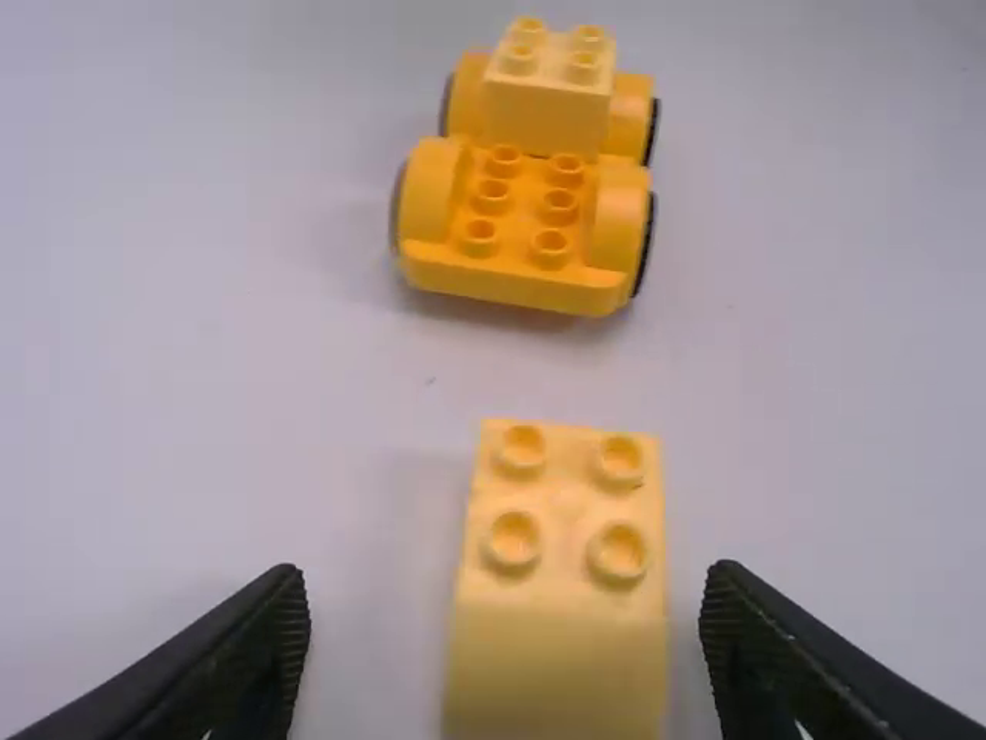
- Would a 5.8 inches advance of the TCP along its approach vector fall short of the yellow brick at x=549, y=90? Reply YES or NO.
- NO.
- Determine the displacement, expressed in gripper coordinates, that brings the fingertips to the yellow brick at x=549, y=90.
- You'd move 1.0 centimeters to the right, 7.1 centimeters up and 9.6 centimeters forward.
